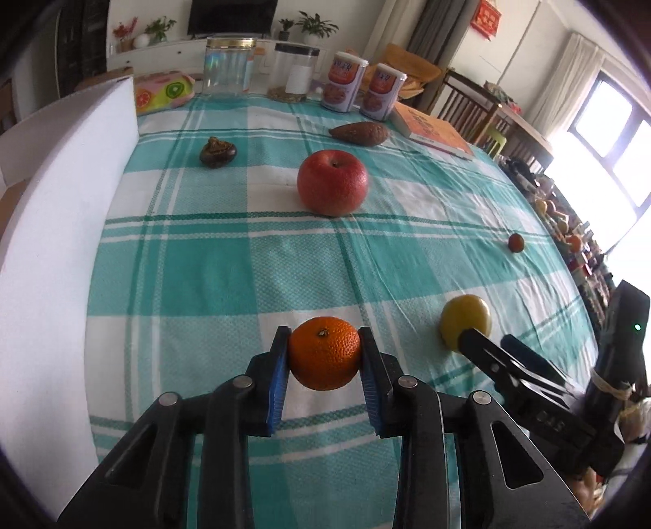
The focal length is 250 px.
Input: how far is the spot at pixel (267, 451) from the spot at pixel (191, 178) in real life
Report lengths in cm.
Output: 25.7 centimeters
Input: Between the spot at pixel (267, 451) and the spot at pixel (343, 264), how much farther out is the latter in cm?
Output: 9.3 centimeters
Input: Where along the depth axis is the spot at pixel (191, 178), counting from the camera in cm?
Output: 22.8 centimeters
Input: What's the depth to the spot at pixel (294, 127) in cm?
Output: 33.6 centimeters
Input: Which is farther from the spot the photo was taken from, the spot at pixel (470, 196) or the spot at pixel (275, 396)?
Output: the spot at pixel (470, 196)
